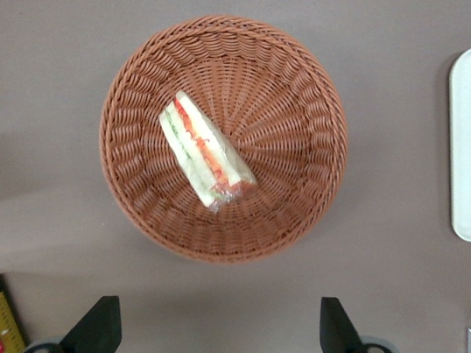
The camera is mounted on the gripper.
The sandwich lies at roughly 35.8 cm from the camera.
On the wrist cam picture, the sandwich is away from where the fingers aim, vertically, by 6.4 cm up.
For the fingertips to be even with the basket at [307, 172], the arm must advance 29.2 cm.
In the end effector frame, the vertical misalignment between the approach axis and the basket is 3.2 cm up.
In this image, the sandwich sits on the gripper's left.
